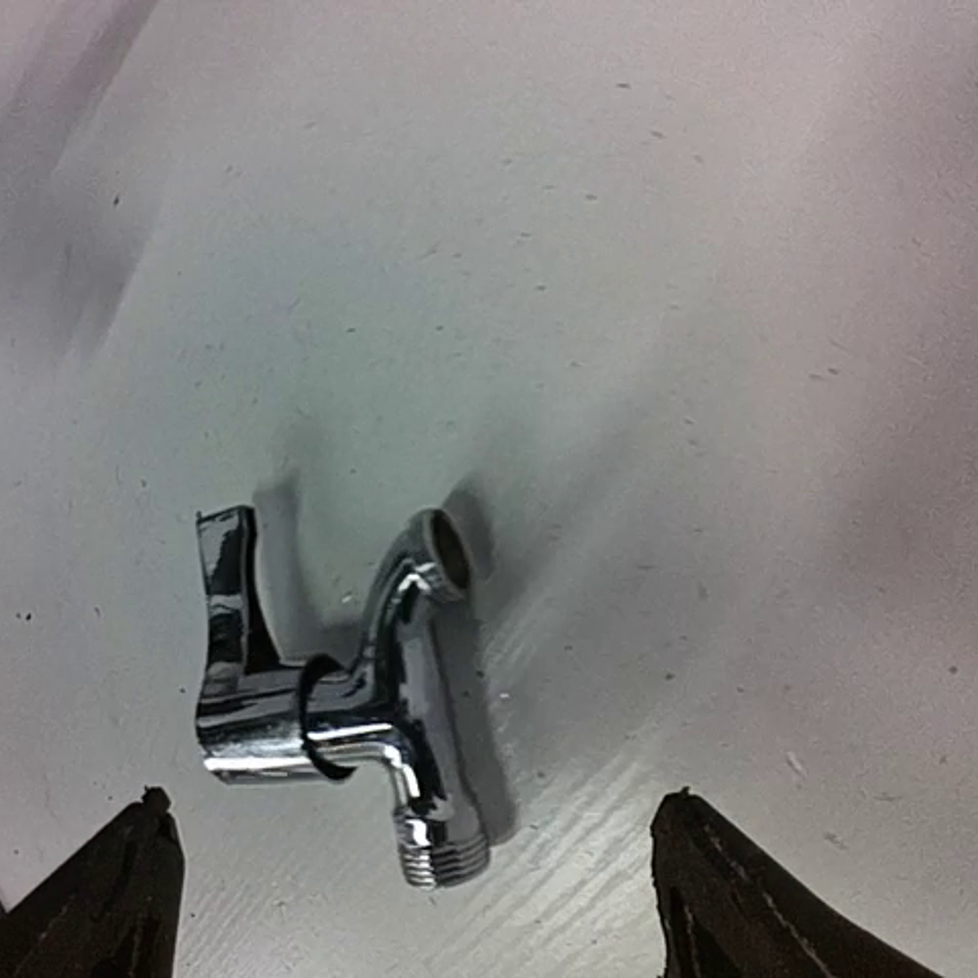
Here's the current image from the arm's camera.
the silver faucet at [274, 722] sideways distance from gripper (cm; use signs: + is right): -3.1
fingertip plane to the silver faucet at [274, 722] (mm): 44
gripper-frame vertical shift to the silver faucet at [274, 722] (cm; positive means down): 2.0
